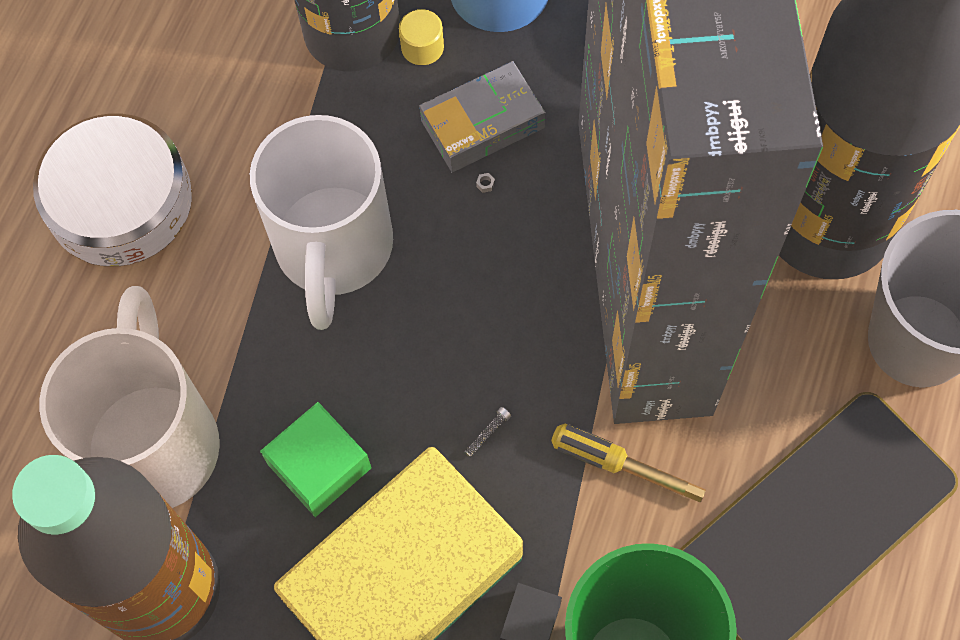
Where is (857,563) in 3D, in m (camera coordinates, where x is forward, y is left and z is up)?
(0.774, -0.197, -0.127)

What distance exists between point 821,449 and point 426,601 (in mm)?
229

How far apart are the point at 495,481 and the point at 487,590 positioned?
0.061 m

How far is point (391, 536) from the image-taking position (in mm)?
755

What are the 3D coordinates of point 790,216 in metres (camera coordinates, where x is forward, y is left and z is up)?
(0.576, -0.121, 0.040)

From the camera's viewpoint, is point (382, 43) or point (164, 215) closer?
point (164, 215)

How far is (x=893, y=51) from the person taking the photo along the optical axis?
2.130ft

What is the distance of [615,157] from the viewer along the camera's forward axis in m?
0.695

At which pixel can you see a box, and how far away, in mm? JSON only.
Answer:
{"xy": [482, 116], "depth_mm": 862}

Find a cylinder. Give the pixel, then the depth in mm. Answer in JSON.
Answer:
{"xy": [421, 37], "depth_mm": 879}

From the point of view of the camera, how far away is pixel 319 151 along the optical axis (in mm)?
823

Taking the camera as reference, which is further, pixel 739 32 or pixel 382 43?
pixel 382 43

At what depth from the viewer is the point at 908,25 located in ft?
2.094

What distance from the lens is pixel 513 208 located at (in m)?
0.862

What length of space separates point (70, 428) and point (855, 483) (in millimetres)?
415

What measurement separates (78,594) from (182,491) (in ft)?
0.490

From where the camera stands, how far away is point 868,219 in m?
0.768

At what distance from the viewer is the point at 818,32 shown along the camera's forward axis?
902mm

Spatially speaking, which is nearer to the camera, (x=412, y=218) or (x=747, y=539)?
(x=747, y=539)
